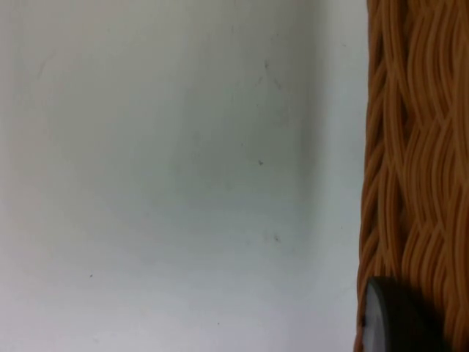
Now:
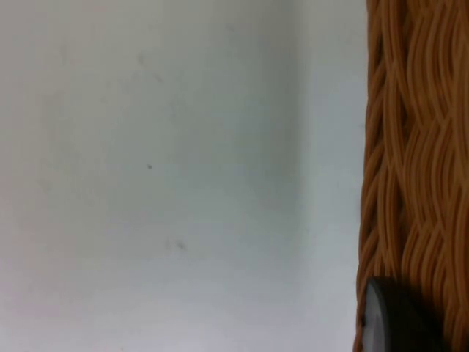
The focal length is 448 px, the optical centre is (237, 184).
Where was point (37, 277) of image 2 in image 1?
[161, 249]
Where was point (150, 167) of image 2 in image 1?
[262, 164]
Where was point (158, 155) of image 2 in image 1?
[270, 155]
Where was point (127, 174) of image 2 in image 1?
[243, 168]
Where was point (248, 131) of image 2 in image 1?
[346, 142]
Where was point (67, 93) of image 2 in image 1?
[205, 89]
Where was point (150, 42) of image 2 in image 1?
[278, 52]
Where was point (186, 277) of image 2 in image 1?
[278, 268]
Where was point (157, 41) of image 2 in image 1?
[284, 51]
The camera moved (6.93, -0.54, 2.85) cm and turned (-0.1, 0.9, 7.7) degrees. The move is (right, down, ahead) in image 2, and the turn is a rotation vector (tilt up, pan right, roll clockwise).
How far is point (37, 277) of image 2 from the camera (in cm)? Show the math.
In image 1: (161, 249)
Lens distortion: small
With the camera's turn undone = (161, 249) rotated by (0.1, -0.9, -7.7) degrees = (163, 258)
Disparity in x = 163 − 37 = 126 px
Pixels from centre = 163 − 237 = -74 px
Depth = (focal length × move right − pixels from centre × move ahead) / disparity = (448 × 6.93 − (-74) × 2.85) / 126 = (3104.64 − (-210.9)) / 126 = 3315.54 / 126 = 26.3 cm
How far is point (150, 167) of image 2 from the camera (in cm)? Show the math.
In image 1: (262, 164)
Lens distortion: small
With the camera's turn undone = (262, 164) rotated by (0.1, -0.9, -7.7) degrees = (252, 161)
Disparity in x = 252 − 150 = 102 px
Pixels from centre = 252 − 237 = 15 px
Depth = (focal length × move right − pixels from centre × move ahead) / disparity = (448 × 6.93 − 15 × 2.85) / 102 = (3104.64 − 42.75) / 102 = 3061.89 / 102 = 30.0 cm
